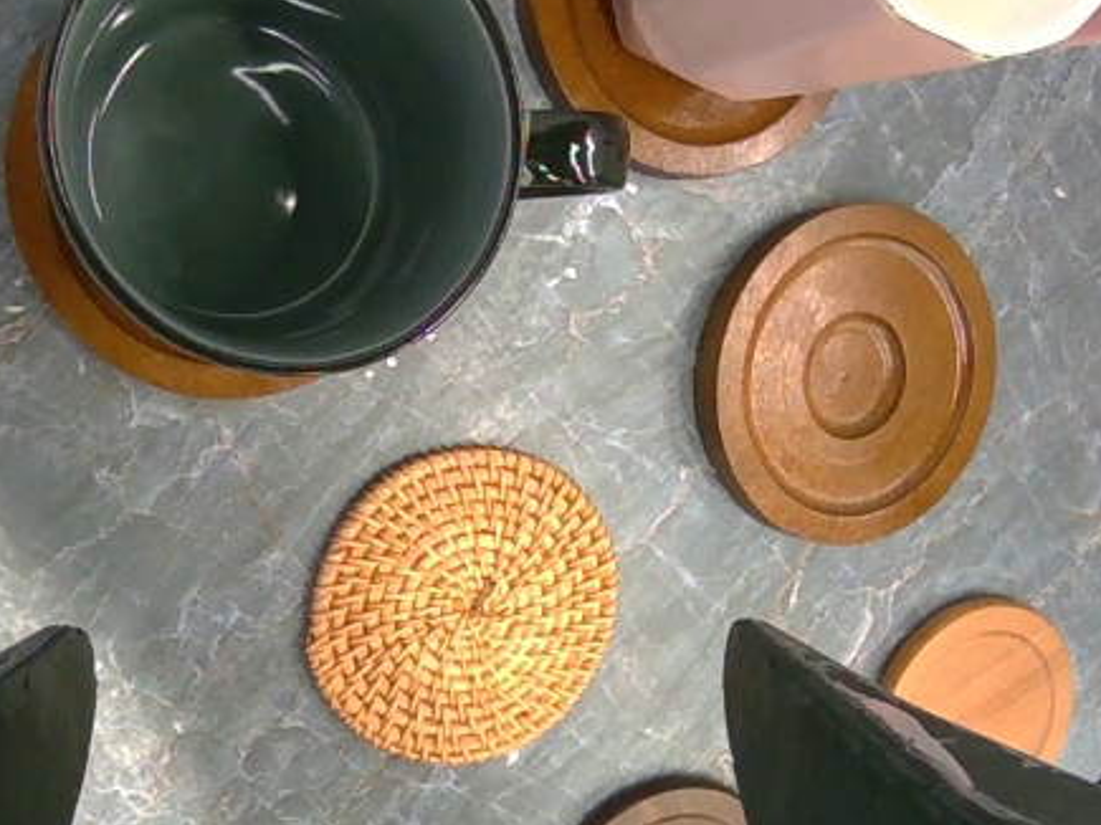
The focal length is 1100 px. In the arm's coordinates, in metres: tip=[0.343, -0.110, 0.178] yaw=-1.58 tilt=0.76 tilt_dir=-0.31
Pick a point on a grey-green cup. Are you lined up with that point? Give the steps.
Grey-green cup: at (292, 140)
Going straight down, the gripper lands at: (246, 484)
Offset right in the picture ≈ 0.013 m
Offset up in the picture ≈ 0.092 m
Picture right, in the arm's axes = (cos(yaw), sin(yaw)) = (cos(-1.58), sin(-1.58)) = (-0.009, -1.000)
Picture up, in the arm's axes = (-sin(yaw), cos(yaw)) = (1.000, -0.009)
Move = offset right × picture right + offset up × picture up = 0.013 × (-0.009, -1.000) + 0.092 × (1.000, -0.009) = (0.092, -0.014) m
Target = tip + move = (0.343, -0.110) + (0.092, -0.014) = (0.435, -0.124) m
Length of the move = √(0.092² + (-0.014)²) = 0.093 m
Lined up (within 0.02 m)? 0.093 ≥ 0.02, so no
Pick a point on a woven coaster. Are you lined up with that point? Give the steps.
Woven coaster: at (464, 601)
Going straight down, the gripper lands at: (246, 484)
Offset right in the picture ≈ 0.063 m
Offset up in the picture ≈ -0.037 m
Picture right, in the arm's axes = (cos(yaw), sin(yaw)) = (cos(-1.58), sin(-1.58)) = (-0.009, -1.000)
Picture up, in the arm's axes = (-sin(yaw), cos(yaw)) = (1.000, -0.009)
Move = offset right × picture right + offset up × picture up = 0.063 × (-0.009, -1.000) + (-0.037) × (1.000, -0.009) = (-0.038, -0.063) m
Target = tip + move = (0.343, -0.110) + (-0.038, -0.063) = (0.305, -0.173) m
Length of the move = √((-0.038)² + (-0.063)²) = 0.074 m
Lined up (within 0.02 m)? 0.074 ≥ 0.02, so no
